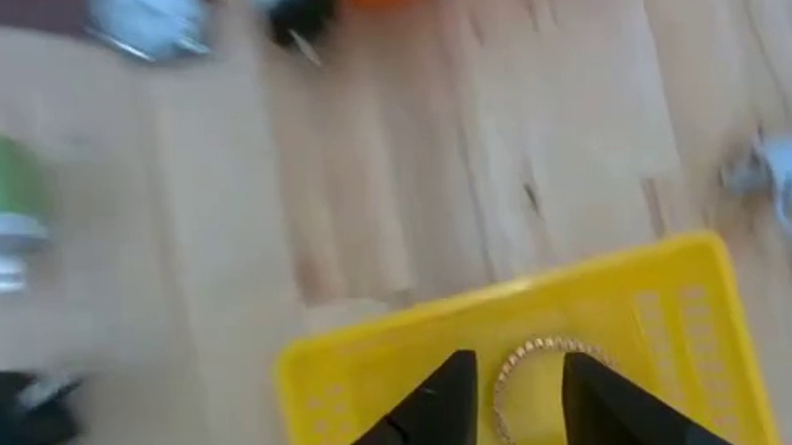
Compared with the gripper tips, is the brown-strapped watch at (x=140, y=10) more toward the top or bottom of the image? top
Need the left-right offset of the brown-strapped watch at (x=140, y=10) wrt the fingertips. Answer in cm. left by 13.8
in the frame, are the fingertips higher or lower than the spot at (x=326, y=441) higher
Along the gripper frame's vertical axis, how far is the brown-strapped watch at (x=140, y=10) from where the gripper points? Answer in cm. up by 8.0
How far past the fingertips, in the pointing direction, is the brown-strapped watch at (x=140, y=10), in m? 0.137
